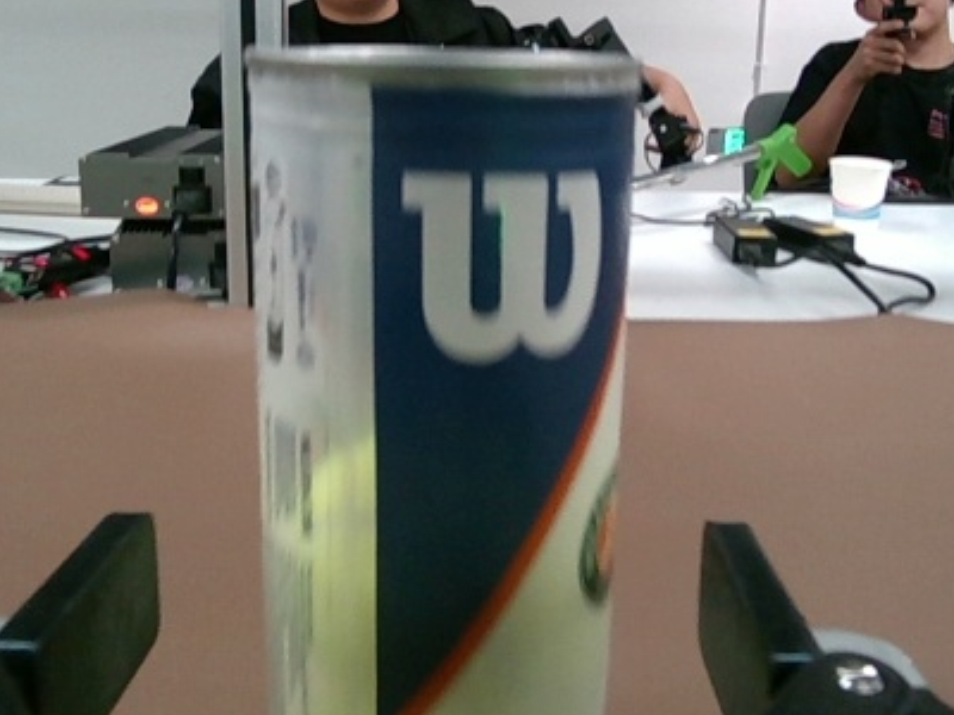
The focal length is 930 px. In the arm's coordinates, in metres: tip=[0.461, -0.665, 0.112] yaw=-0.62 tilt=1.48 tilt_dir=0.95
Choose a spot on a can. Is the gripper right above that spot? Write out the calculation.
Can: at (442, 191)
Going straight down, the gripper lands at: (431, 576)
Error right in the image ~ 0.000 m
Error up in the image ~ -0.006 m (as if seen from straight overhead; perspective puts the point's pixel above the landing spot)
Image right, in the arm's axes = (cos(yaw), sin(yaw)) = (cos(-0.62), sin(-0.62)) = (0.814, -0.581)
Image up, in the arm's axes = (-sin(yaw), cos(yaw)) = (0.581, 0.814)
Move = error right * image right + error up * image up = 0.000 * (0.814, -0.581) + (-0.006) * (0.581, 0.814) = (-0.003, -0.005) m
New position = tip + move = (0.461, -0.665) + (-0.003, -0.005) = (0.458, -0.670) m
Distance to move = sqrt((-0.003)**2 + (-0.005)**2) = 0.006 m
Lined up (within 0.02 m)? 0.006 < 0.02, so yes
